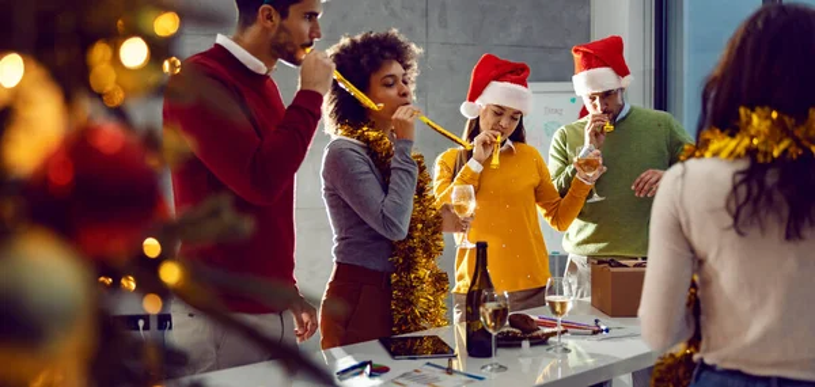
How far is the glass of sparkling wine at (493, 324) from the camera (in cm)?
174.4
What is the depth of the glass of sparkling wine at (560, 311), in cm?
192.3
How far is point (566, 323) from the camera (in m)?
2.188
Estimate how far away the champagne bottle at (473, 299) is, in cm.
184.5
